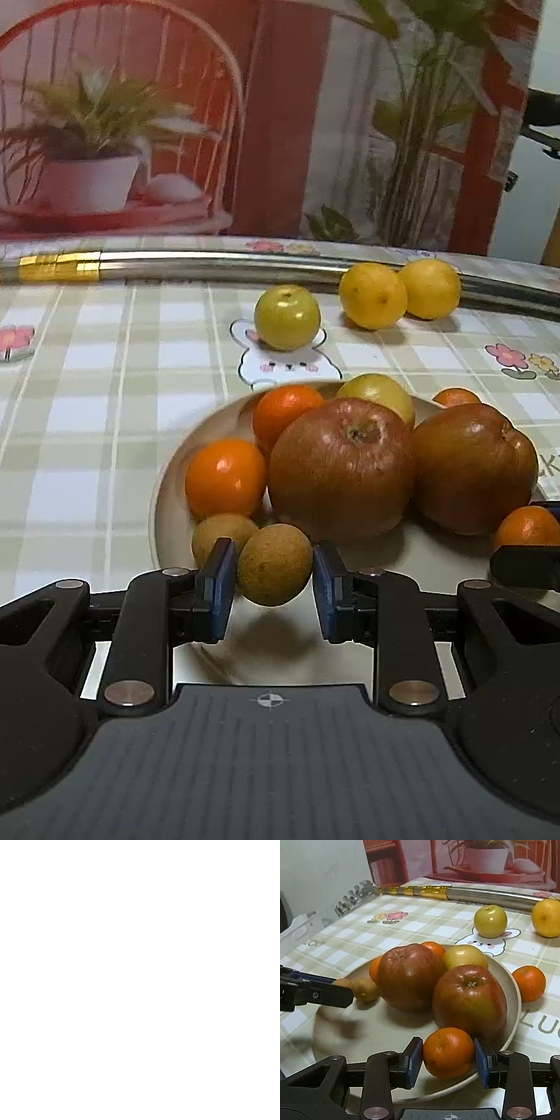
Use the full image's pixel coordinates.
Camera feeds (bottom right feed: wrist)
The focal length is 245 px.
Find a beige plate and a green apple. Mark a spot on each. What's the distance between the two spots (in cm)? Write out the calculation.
Beige plate: pixel (336, 1030), depth ≈ 22.5 cm
Green apple: pixel (490, 920), depth ≈ 32.2 cm
Offset across the image ≈ 21.6 cm
Depth offset = 32.2 - 22.5 = 9.7 cm
Distance = √(offset across the image² + depth offset²) = √(21.6² + 9.7²) = 23.7 cm
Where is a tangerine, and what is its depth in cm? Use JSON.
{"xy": [448, 1053], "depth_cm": 13.1}
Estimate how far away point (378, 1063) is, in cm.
9.0
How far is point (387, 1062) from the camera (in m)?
0.09
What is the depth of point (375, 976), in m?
0.23
